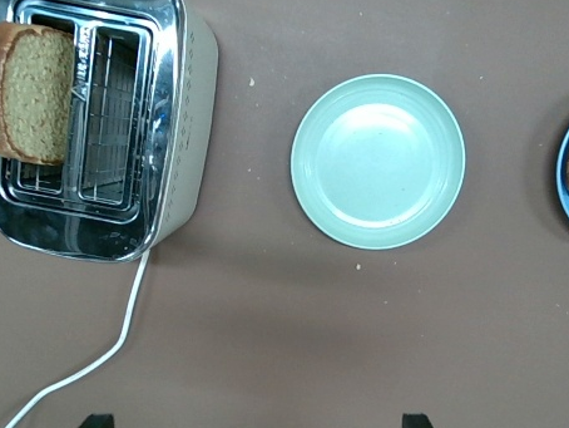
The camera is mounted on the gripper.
What's the camera depth reading for point (x=501, y=69), in millimeters? Number only.
=> 565
please estimate depth for point (x=511, y=274)
Give it in millimeters. Number only.
=> 599
Who's farther from the camera here, point (x=468, y=368) or point (x=138, y=30)?
=> point (x=468, y=368)
